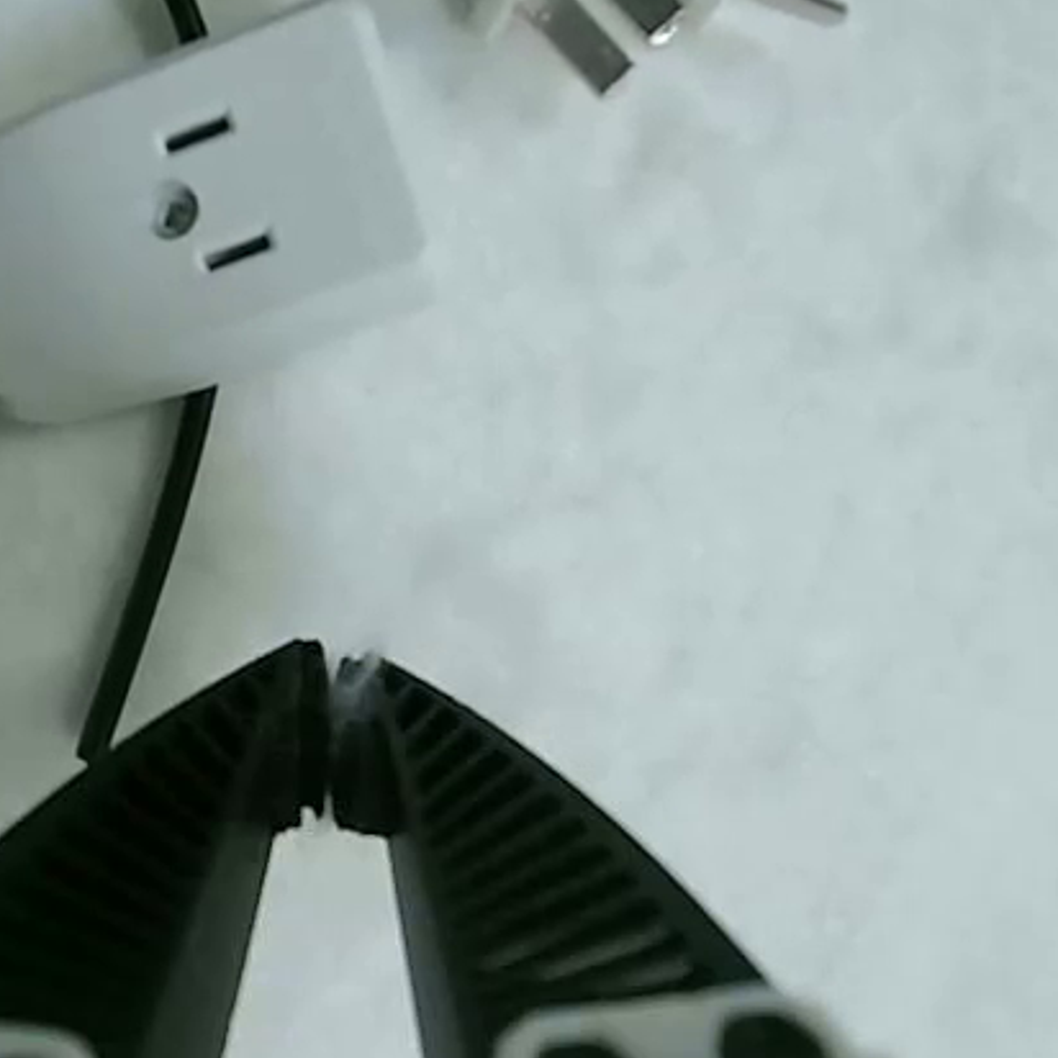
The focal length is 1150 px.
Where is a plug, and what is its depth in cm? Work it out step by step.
Position in the image: (201, 219)
Edges: (102, 90), (207, 383)
Span in the image = √((207 - 102)² + (383 - 90)²) = 311 px
Actual span ≈ 2.8 cm
Depth = focal length × actual span / span in the image = 1150 × 2.8 / 311 = 10.4 cm
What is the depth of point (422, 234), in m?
0.11
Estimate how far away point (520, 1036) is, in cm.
7.5
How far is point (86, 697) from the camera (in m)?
0.14
